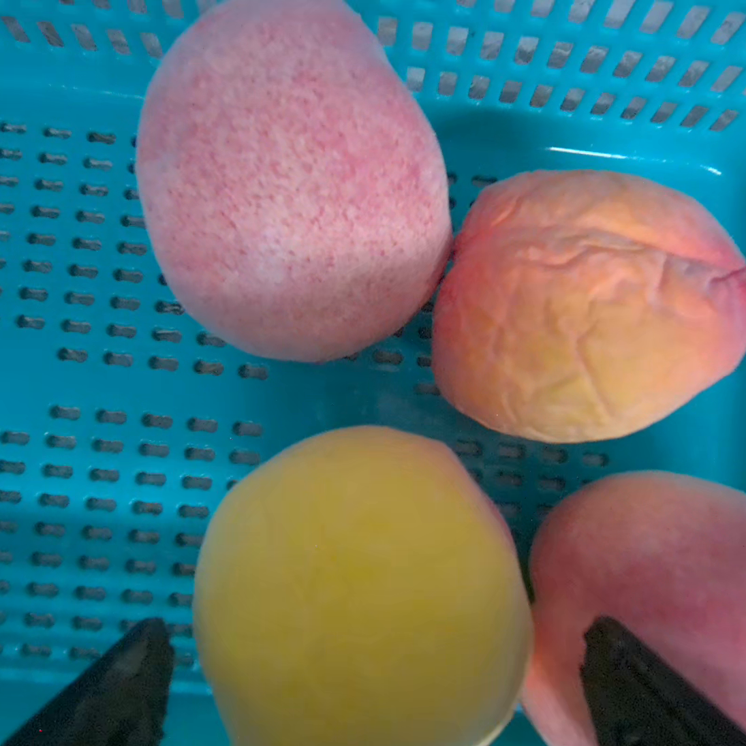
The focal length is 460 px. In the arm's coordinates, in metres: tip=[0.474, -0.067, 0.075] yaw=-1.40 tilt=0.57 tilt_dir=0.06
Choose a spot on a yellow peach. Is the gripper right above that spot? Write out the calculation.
Yellow peach: pixel (360, 616)
Spot straight below the gripper: (381, 645)
Offset right in the picture ≈ -0.004 m
Offset up in the picture ≈ 0.012 m
Picture right, in the arm's axes = (cos(yaw), sin(yaw)) = (cos(-1.40), sin(-1.40)) = (0.170, -0.985)
Picture up, in the arm's axes = (-sin(yaw), cos(yaw)) = (0.985, 0.170)
Move = offset right × picture right + offset up × picture up = -0.004 × (0.170, -0.985) + 0.012 × (0.985, 0.170) = (0.011, 0.006) m
New position = tip + move = (0.474, -0.067) + (0.011, 0.006) = (0.485, -0.061) m
Length of the move = √(0.011² + 0.006²) = 0.013 m
Lined up (within 0.02 m)? 0.013 < 0.02, so yes
